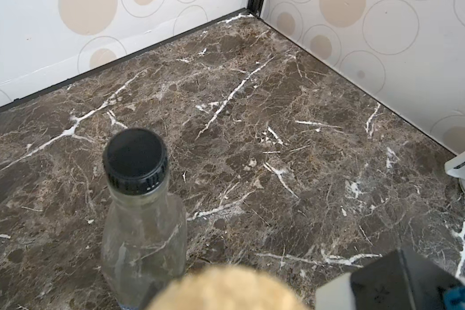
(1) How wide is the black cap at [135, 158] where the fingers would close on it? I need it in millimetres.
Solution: 28 millimetres
